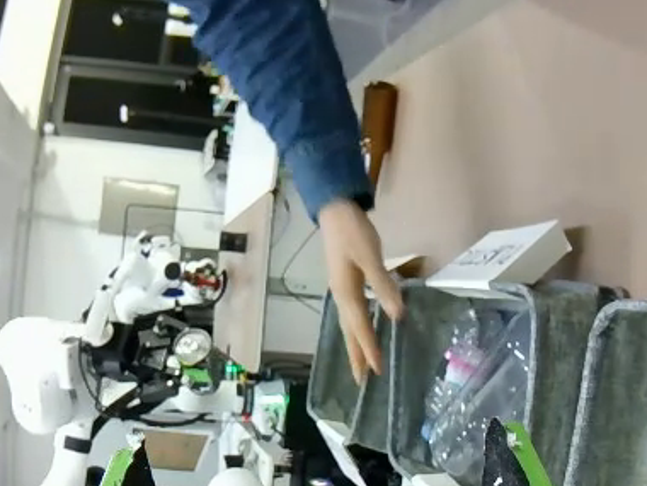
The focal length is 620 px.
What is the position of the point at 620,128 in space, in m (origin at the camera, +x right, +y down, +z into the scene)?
(0.266, -0.107, 0.510)

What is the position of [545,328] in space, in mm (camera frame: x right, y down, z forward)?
(174, 63, 460)

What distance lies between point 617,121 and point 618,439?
11.02 inches

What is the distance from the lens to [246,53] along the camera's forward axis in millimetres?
604

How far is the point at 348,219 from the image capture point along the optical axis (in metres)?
0.596

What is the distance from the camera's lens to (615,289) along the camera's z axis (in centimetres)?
48.0

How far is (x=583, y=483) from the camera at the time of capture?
0.385 metres

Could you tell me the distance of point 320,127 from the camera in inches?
23.67

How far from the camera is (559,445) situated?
1.487 ft

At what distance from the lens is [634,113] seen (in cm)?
49.3

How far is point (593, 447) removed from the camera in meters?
0.389
